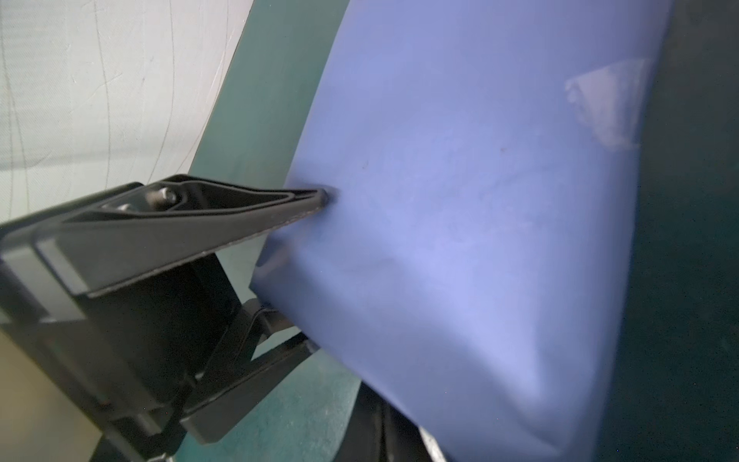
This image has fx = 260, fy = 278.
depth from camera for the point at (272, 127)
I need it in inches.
approx. 13.4 inches
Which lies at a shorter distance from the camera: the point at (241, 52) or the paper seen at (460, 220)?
the paper seen at (460, 220)
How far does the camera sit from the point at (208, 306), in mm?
approx. 127 millimeters
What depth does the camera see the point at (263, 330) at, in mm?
approx. 129 millimeters
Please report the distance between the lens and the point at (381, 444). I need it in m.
approx. 0.067 meters
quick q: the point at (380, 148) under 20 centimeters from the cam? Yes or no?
yes
